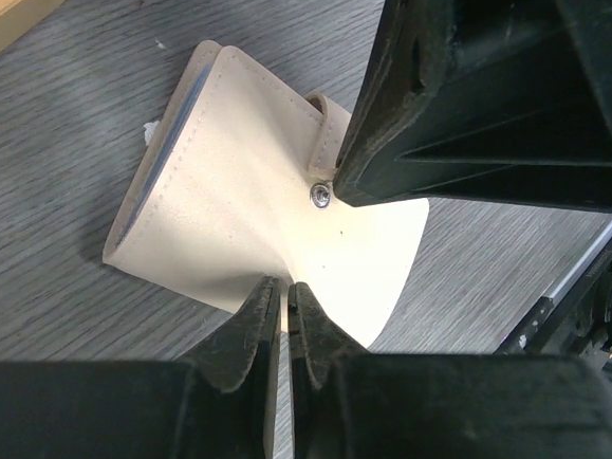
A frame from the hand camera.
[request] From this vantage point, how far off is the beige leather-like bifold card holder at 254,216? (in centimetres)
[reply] Roughly 13.9 centimetres
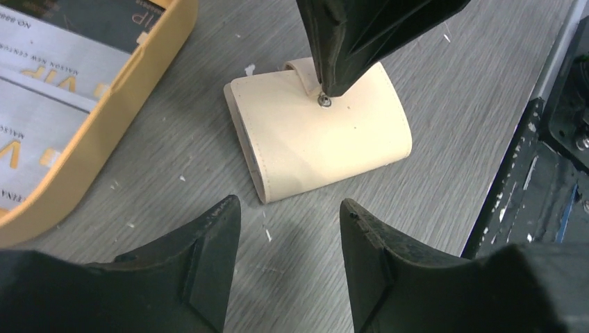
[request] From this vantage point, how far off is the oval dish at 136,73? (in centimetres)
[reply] Roughly 13.7 centimetres
